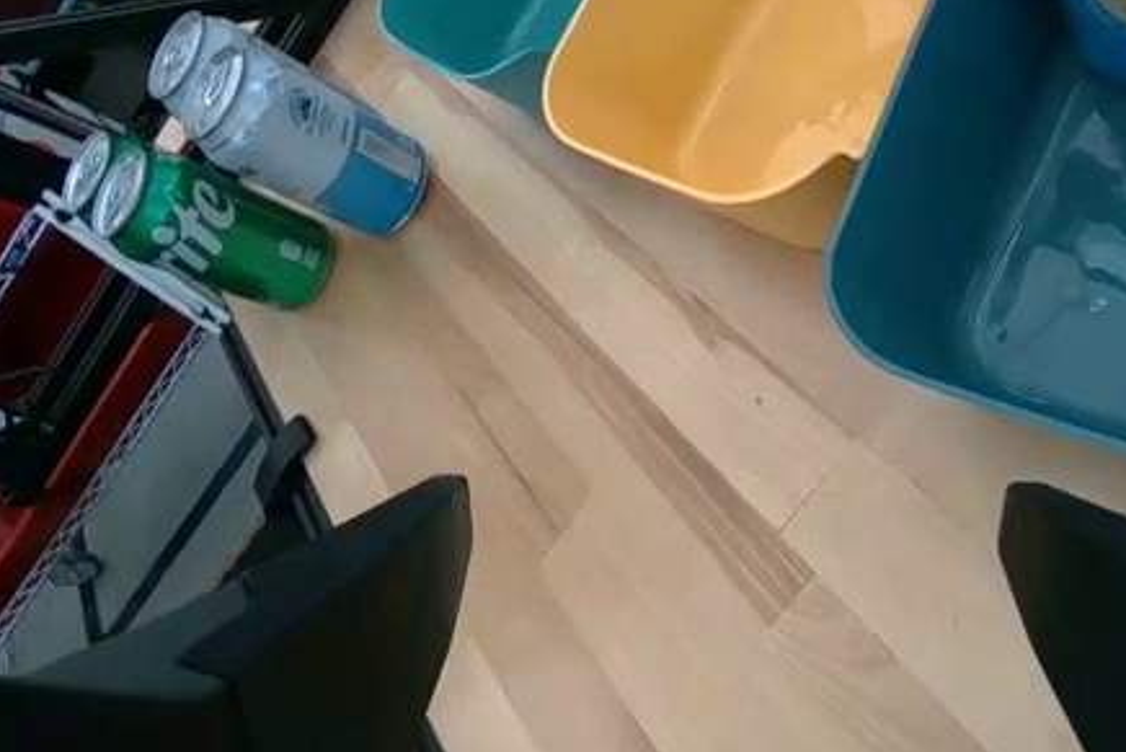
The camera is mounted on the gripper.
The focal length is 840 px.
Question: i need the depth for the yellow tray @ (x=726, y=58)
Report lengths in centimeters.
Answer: about 39 cm

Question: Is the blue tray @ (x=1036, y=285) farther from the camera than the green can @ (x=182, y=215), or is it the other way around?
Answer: the green can

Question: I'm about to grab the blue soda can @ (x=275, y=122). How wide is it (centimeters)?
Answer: about 6 cm

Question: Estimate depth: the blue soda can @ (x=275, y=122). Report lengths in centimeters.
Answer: about 42 cm

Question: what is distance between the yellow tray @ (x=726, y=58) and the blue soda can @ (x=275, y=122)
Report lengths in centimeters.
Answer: about 23 cm

